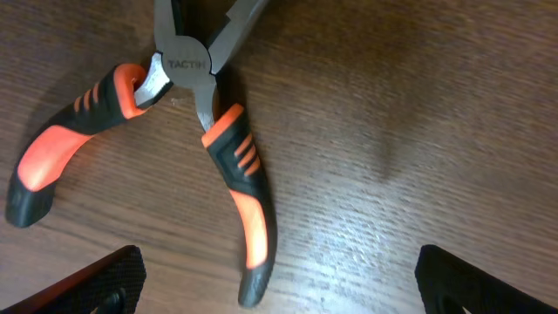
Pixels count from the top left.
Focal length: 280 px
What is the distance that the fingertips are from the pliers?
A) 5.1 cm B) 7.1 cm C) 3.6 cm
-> B
